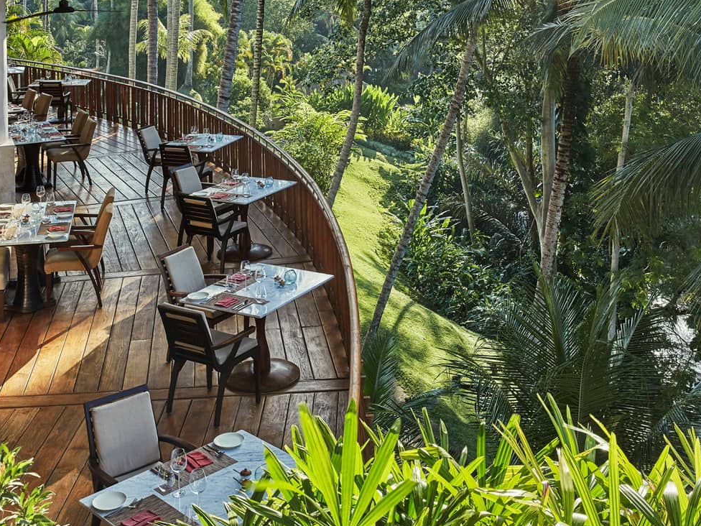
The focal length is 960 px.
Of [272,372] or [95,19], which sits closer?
[272,372]

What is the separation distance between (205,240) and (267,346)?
4.22 metres

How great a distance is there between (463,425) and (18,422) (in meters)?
10.6

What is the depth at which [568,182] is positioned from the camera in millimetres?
18960

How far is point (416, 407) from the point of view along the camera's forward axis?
14.0 metres

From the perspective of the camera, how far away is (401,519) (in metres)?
2.80

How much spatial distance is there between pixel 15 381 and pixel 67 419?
2.92 ft

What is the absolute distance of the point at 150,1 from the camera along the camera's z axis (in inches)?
948

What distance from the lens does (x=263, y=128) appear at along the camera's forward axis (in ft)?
113

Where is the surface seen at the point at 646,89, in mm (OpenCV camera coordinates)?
(5117, -2997, 16565)

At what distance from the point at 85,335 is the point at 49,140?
5.53 metres

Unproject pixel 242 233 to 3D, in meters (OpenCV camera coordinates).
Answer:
(-1.24, -0.34, 11.01)

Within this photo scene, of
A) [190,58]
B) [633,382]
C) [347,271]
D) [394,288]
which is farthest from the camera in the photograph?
[190,58]

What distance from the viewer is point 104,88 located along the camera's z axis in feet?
65.4

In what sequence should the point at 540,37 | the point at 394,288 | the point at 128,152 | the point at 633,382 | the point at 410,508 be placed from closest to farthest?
1. the point at 410,508
2. the point at 633,382
3. the point at 540,37
4. the point at 128,152
5. the point at 394,288

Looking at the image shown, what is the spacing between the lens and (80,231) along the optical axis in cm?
998

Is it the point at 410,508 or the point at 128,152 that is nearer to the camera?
the point at 410,508

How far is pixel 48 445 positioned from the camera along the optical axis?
267 inches

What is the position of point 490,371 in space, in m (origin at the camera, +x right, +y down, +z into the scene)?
(1.50, 1.15, 10.28)

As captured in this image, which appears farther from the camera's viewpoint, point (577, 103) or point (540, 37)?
point (577, 103)

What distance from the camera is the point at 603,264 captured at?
1897cm

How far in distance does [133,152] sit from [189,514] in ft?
43.8

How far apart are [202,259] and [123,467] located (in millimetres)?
5627
